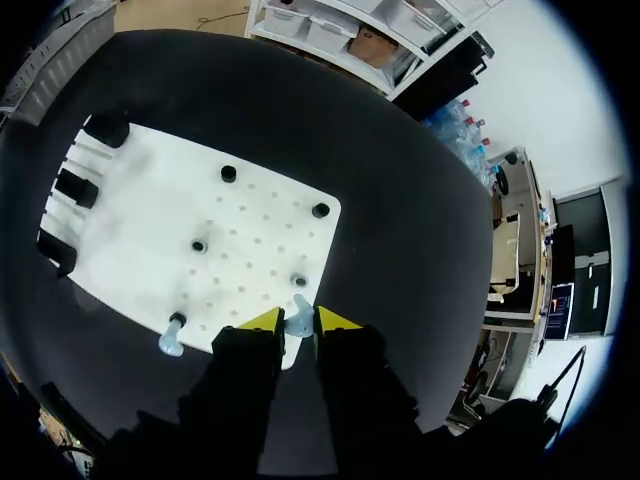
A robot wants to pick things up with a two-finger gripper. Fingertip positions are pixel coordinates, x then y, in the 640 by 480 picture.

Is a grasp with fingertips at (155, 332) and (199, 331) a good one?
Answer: Yes

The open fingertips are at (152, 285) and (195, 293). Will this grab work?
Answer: No

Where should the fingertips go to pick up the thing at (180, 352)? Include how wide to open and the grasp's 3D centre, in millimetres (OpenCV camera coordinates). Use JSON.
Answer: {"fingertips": [[156, 328], [199, 331]], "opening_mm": 36, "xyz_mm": [-96, 71, 122]}

